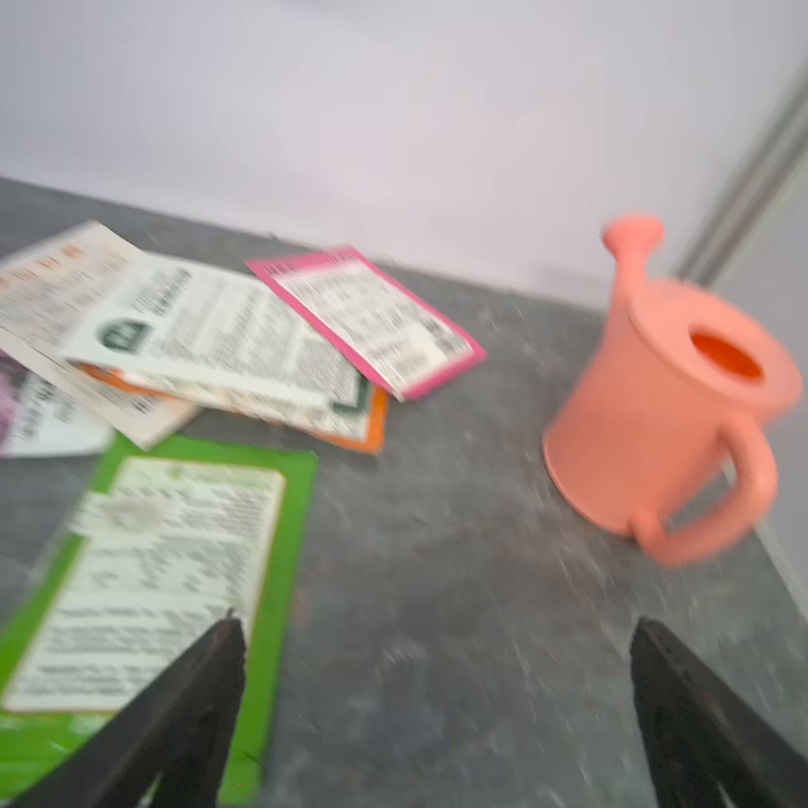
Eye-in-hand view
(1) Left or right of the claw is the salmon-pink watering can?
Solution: Right.
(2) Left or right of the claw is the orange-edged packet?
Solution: Left.
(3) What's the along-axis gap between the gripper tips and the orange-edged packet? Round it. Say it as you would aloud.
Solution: Eighteen centimetres.
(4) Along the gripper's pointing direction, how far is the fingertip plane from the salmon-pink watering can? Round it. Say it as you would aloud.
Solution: Fourteen centimetres.
